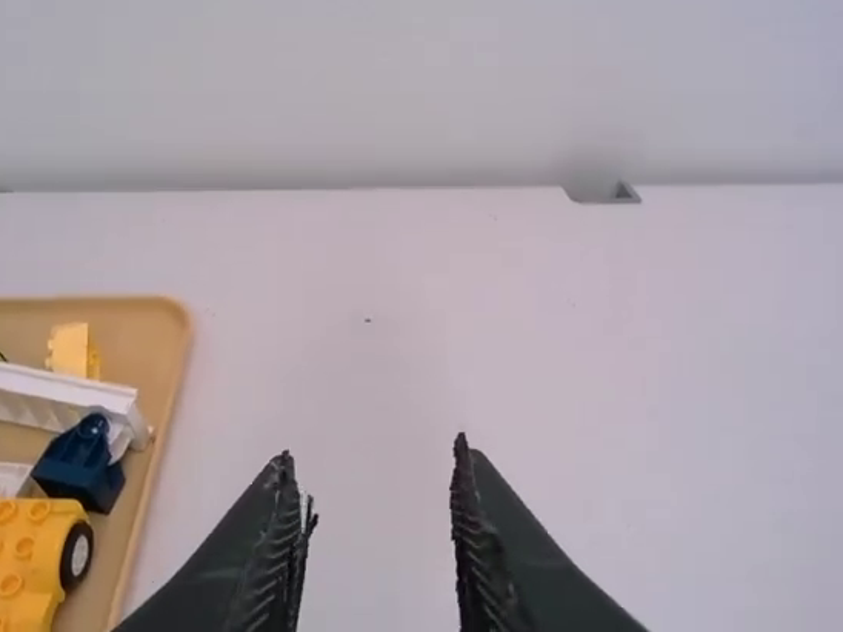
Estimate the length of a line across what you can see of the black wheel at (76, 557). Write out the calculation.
True size ≈ 2.9 cm
Endpoints: (71, 589), (82, 522)
Apparent size = √((82 - 71)² + (589 - 522)²) = 68 px
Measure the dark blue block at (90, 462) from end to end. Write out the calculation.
True size ≈ 4.1 cm
Endpoints: (51, 443), (124, 479)
Apparent size = √((124 - 51)² + (479 - 443)²) = 81 px
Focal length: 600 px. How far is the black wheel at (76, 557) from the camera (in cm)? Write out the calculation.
Distance = focal length × true size / apparent size = 600 × 2.9 / 68 = 25.6 cm
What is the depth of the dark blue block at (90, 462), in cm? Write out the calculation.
Distance = focal length × true size / apparent size = 600 × 4.1 / 81 = 30.4 cm
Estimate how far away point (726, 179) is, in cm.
60.5
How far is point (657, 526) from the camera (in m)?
0.306
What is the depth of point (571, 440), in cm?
34.7
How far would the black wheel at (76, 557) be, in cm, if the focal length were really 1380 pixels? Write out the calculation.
Distance = focal length × true size / apparent size = 1380 × 2.9 / 68 = 58.9 cm
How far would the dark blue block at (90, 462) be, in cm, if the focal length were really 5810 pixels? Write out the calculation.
Distance = focal length × true size / apparent size = 5810 × 4.1 / 81 = 294.1 cm
